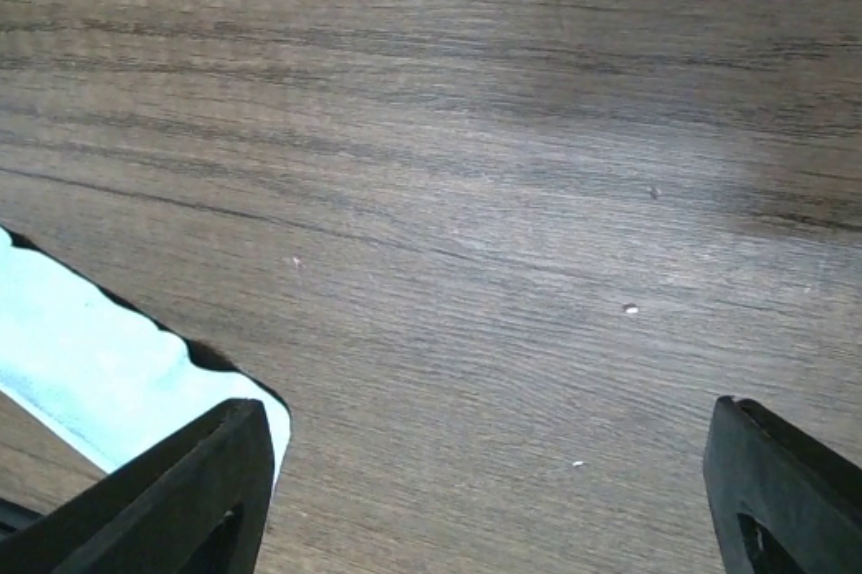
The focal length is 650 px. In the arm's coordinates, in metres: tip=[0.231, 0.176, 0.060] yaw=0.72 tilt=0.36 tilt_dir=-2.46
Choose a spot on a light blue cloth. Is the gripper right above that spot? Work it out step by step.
Light blue cloth: at (105, 377)
Going straight down, the gripper lands at: (572, 274)
Gap right in the picture ≈ -0.159 m
Gap up in the picture ≈ -0.075 m
Picture right, in the arm's axes = (cos(yaw), sin(yaw)) = (cos(0.72), sin(0.72)) = (0.752, 0.659)
Picture up, in the arm's axes = (-sin(yaw), cos(yaw)) = (-0.659, 0.752)
Move = gap right × picture right + gap up × picture up = -0.159 × (0.752, 0.659) + (-0.075) × (-0.659, 0.752) = (-0.070, -0.161) m
New position = tip + move = (0.231, 0.176) + (-0.070, -0.161) = (0.161, 0.015) m
Length of the move = √((-0.070)² + (-0.161)²) = 0.176 m
Lined up (within 0.02 m)? 0.176 ≥ 0.02, so no
